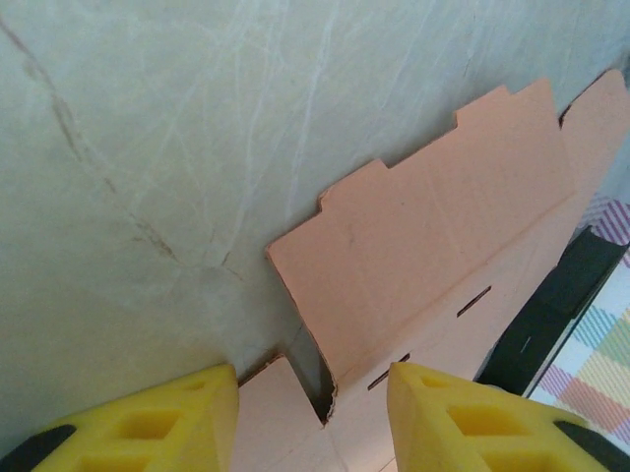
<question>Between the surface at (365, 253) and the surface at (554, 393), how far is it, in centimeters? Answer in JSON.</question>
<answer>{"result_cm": 82}</answer>
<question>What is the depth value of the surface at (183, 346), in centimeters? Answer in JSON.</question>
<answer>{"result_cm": 8}</answer>
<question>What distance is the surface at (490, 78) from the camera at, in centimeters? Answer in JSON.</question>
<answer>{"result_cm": 11}</answer>
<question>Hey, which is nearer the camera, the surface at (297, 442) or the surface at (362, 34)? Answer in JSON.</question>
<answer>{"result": "surface at (362, 34)"}</answer>
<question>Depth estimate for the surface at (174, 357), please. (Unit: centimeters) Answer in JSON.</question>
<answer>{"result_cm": 8}</answer>
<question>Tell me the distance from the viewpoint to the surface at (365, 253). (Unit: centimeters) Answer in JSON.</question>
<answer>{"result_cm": 10}</answer>
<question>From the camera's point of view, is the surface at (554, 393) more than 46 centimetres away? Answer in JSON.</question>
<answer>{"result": true}</answer>
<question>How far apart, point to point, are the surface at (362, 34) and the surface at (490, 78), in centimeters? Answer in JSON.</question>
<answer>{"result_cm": 6}</answer>
